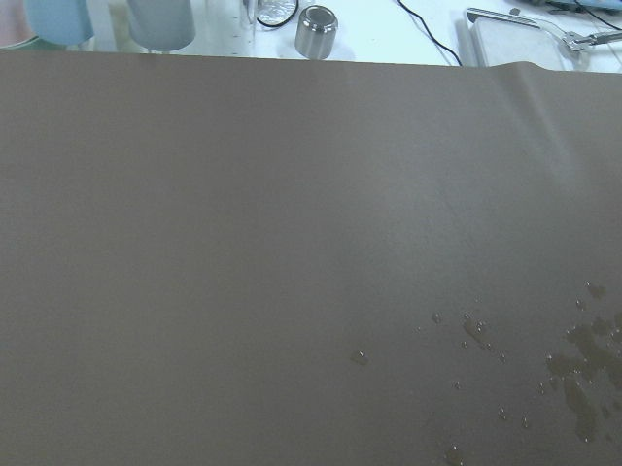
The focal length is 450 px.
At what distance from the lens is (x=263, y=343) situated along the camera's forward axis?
0.352 metres

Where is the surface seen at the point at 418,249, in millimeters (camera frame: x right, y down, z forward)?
(99, 13, 420)

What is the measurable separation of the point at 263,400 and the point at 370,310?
0.115 m

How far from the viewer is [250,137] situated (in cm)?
44.4

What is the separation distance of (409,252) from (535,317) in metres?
0.128

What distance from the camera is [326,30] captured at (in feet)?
2.067

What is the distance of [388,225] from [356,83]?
0.182 m

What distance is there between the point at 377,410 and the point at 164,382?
160 mm

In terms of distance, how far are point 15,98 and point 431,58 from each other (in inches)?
22.75

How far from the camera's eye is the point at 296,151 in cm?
44.7

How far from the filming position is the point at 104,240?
1.202 feet

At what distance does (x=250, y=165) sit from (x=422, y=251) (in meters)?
0.181

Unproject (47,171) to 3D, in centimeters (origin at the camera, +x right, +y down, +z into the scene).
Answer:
(-22.6, -5.5, 38.5)

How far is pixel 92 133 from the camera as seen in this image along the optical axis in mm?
412

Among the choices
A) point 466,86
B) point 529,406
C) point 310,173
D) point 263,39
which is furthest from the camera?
point 263,39

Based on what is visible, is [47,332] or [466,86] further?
[466,86]

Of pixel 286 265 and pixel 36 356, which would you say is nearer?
pixel 36 356

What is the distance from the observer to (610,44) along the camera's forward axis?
83.0 centimetres

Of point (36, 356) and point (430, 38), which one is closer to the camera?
point (36, 356)

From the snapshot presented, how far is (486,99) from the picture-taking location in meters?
0.538

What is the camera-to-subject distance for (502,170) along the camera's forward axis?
0.489m

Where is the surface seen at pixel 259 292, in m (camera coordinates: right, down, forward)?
(-0.043, 0.047, 0.371)

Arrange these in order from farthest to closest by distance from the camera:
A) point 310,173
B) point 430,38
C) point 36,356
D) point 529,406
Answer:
point 430,38 > point 310,173 > point 529,406 > point 36,356
